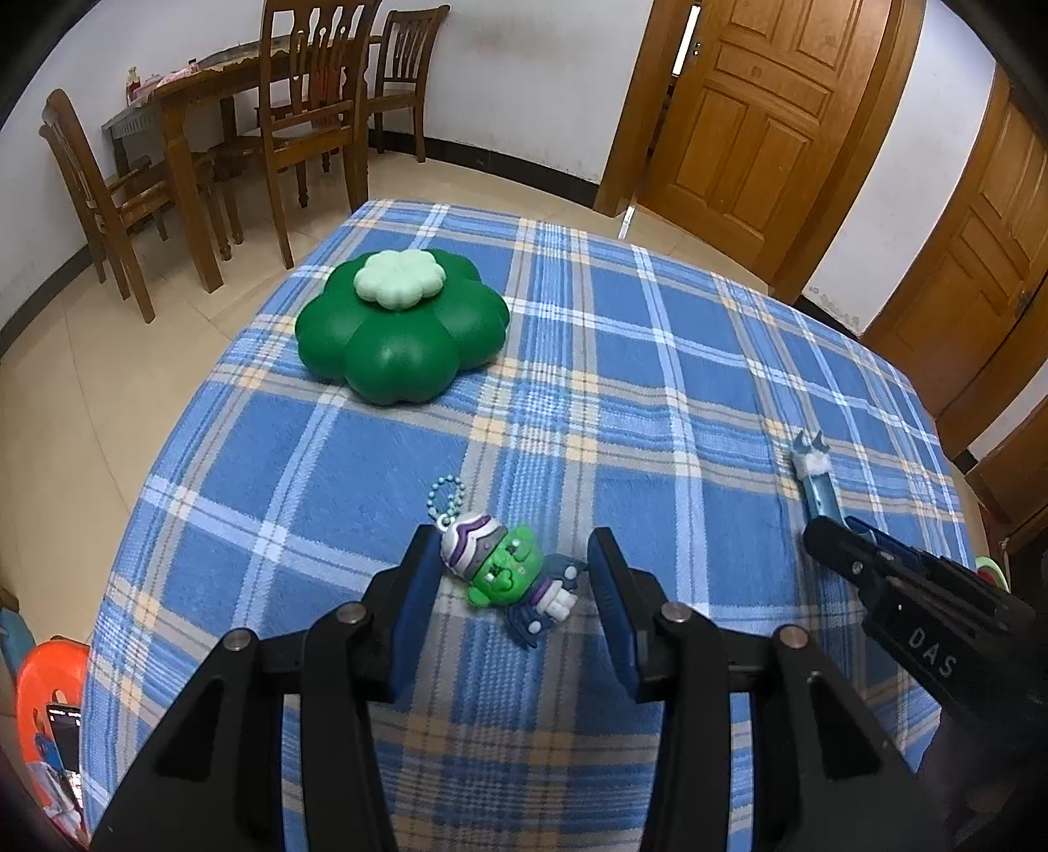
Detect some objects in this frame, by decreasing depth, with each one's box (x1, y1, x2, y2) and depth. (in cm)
1. green flower-shaped object: [354, 249, 446, 311], 15.0 cm
2. green flower-shaped object: [295, 249, 509, 405], 14.8 cm
3. green figurine keychain: [427, 476, 585, 648], 10.9 cm

